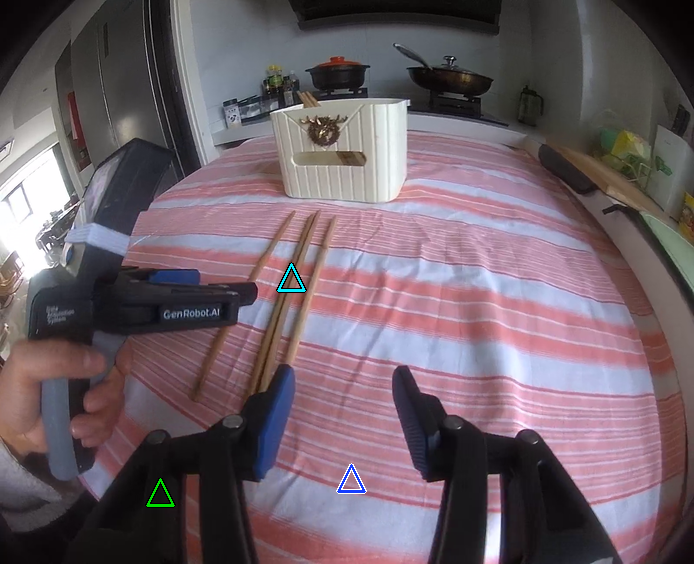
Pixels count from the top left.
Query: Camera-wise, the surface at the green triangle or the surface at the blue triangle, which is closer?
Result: the surface at the green triangle
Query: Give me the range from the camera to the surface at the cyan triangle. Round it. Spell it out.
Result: twenty-two centimetres
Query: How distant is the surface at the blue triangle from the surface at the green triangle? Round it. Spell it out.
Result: ten centimetres
